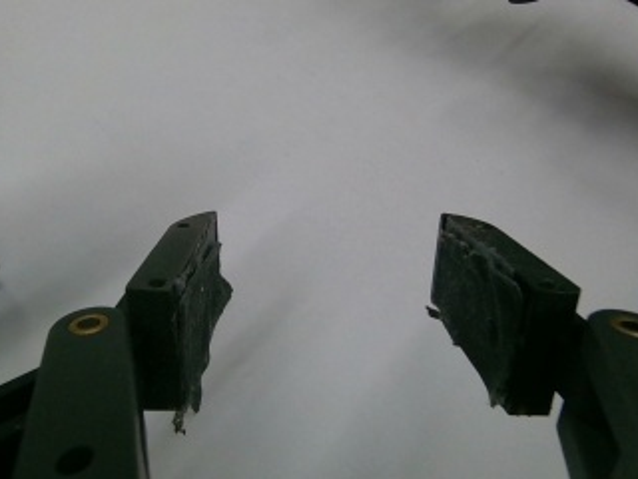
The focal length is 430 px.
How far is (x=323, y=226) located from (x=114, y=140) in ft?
0.311

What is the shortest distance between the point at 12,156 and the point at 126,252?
0.061m

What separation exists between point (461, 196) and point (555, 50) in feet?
0.590

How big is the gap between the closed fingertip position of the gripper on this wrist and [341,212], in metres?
0.078

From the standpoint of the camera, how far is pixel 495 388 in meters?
0.084

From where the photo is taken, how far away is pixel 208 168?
181 millimetres

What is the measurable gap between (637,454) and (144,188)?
0.162 meters

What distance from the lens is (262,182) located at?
0.607 feet

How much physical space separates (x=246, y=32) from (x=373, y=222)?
0.430 feet

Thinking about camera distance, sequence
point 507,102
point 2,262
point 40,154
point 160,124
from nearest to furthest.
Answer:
1. point 2,262
2. point 40,154
3. point 160,124
4. point 507,102

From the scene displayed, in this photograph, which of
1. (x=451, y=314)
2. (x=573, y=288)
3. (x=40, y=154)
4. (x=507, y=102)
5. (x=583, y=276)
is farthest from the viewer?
(x=507, y=102)

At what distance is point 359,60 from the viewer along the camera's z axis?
9.83 inches

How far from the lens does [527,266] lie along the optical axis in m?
0.082

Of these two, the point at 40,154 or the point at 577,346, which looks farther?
the point at 40,154

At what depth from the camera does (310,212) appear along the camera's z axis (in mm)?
184

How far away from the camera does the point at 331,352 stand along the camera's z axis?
155 mm

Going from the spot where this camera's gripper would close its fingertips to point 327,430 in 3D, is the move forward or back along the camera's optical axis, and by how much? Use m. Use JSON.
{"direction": "forward", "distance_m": 0.029}

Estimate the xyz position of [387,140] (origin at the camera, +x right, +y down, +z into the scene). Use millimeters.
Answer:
(34, -50, 221)

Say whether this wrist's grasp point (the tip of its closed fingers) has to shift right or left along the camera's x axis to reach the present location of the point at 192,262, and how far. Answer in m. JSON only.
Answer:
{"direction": "left", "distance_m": 0.024}

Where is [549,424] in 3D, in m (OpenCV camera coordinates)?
(0.084, 0.068, 0.165)

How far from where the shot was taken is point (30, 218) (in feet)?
0.485

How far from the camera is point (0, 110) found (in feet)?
0.546

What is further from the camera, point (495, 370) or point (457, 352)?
point (457, 352)

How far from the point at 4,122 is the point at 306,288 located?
0.138 m

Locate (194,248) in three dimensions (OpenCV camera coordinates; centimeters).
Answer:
(-2.4, 0.2, 8.1)

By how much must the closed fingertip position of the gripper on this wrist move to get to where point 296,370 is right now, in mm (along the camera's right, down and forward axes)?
(-9, 43, 36)

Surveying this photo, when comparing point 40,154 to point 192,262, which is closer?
point 192,262
